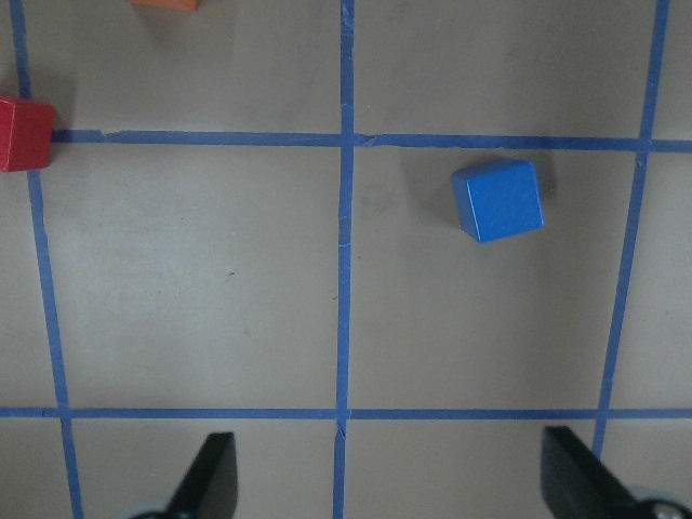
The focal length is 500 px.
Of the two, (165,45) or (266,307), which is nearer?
(165,45)

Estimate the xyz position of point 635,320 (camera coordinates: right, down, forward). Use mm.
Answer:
(249, 53, 436)

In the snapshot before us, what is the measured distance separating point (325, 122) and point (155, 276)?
0.188m

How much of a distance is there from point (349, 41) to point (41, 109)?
232 millimetres

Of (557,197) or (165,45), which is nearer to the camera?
(165,45)

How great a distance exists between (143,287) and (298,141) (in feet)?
0.582

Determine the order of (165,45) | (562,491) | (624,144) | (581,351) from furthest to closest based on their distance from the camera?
1. (581,351)
2. (624,144)
3. (165,45)
4. (562,491)

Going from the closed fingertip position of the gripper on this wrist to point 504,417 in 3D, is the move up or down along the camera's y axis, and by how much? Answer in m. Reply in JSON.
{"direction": "down", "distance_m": 0.086}

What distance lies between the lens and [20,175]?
39.5 centimetres

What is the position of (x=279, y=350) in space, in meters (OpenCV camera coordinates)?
(-0.060, 0.079, 0.435)

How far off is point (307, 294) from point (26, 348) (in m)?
0.246

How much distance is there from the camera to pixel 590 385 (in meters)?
0.450

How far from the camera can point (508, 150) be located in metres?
0.398

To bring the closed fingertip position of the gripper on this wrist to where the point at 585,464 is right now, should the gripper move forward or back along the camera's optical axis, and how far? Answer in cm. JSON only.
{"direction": "back", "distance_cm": 3.9}

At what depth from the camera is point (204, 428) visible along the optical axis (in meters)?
0.452

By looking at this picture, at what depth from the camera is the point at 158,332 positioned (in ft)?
1.406

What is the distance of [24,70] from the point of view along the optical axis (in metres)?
0.376

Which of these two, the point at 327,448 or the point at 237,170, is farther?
the point at 327,448

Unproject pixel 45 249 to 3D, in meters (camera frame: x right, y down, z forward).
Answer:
(-0.246, -0.008, 0.409)

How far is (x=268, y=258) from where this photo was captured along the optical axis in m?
0.415

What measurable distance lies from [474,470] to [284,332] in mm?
221

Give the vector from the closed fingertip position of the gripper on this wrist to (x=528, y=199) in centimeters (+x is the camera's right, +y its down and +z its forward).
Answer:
(11.7, -10.0, 19.9)

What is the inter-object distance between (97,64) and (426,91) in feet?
0.816

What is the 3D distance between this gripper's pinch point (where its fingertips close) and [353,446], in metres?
0.320

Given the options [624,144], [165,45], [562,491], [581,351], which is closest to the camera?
[562,491]

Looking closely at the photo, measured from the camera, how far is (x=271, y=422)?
0.452m

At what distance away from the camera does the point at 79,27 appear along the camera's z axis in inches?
14.55
